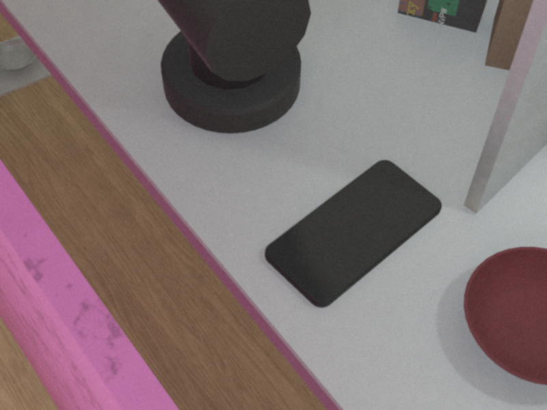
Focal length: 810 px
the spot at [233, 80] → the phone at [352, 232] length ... 17.6 cm
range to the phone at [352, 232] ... 71.8 cm
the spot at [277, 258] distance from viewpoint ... 70.2 cm
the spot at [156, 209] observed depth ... 177.5 cm
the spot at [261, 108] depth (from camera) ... 77.2 cm
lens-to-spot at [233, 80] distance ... 74.0 cm
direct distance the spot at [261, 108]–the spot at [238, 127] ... 3.0 cm
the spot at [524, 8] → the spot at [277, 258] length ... 34.5 cm
